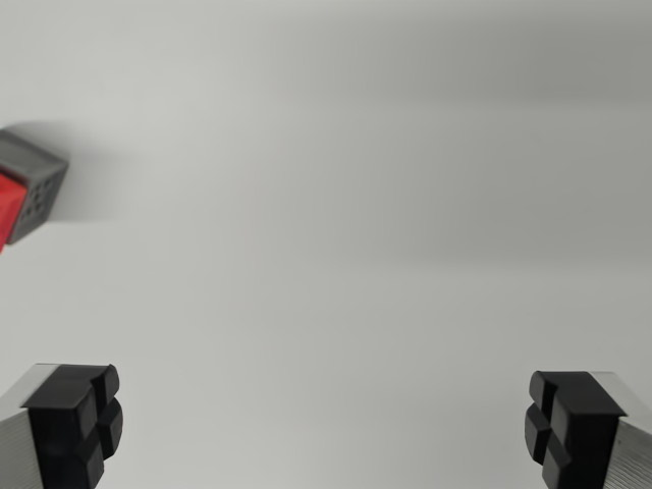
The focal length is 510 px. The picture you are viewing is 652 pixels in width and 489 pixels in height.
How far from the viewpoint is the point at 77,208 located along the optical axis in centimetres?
40.4

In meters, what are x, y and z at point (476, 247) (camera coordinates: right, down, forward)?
(0.115, 0.001, 0.420)

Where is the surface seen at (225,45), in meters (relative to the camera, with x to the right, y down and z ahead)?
(-0.077, -0.142, 0.366)

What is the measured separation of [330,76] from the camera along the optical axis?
37.4cm

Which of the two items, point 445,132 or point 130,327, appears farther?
point 130,327

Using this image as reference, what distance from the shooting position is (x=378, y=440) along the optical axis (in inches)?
19.07

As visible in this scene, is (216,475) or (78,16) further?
(216,475)

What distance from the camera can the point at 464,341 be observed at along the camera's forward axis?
0.450 metres

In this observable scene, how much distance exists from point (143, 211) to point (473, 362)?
0.306 meters

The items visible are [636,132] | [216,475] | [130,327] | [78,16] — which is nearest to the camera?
[78,16]

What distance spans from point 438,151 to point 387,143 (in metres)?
0.040

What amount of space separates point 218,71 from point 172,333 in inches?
8.64

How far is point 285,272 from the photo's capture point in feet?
1.396

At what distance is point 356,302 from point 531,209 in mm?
159

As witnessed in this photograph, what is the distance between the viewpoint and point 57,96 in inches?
14.81

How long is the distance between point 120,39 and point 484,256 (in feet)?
1.043

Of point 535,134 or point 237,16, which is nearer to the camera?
point 237,16

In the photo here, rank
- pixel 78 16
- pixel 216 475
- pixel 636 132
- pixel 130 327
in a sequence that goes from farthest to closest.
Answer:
pixel 216 475 > pixel 130 327 > pixel 636 132 > pixel 78 16

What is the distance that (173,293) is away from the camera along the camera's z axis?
43.0 centimetres

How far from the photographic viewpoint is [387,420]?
0.476 meters

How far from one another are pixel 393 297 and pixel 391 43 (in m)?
0.200

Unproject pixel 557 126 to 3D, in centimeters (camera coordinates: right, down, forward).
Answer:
(16.7, -8.9, 38.8)

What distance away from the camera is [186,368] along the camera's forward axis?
0.455 meters
